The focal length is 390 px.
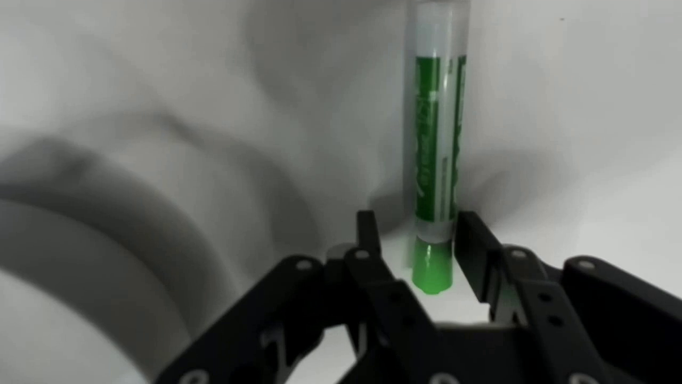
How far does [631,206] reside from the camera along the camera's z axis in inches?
7.04

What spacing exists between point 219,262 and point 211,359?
0.107 meters

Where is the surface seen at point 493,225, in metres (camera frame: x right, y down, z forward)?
(0.069, 0.015, 0.181)

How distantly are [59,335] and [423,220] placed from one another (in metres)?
0.184

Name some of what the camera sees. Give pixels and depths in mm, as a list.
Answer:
- marker (437, 139): 149 mm

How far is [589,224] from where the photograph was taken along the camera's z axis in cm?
18.3

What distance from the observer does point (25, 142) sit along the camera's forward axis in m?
0.159

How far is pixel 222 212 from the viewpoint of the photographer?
0.573 ft

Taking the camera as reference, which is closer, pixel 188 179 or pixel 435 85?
pixel 435 85

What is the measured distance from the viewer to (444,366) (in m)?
0.073

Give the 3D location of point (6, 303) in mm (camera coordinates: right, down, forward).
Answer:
(-158, 51, 183)

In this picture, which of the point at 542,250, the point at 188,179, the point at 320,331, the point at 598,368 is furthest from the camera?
the point at 542,250

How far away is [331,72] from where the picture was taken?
15.1cm

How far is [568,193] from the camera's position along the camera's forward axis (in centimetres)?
17.6

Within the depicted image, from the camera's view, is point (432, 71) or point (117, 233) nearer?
point (432, 71)

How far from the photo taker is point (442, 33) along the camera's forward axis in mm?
134

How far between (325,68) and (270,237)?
0.079m

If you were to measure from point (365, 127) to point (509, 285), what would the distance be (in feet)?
0.270
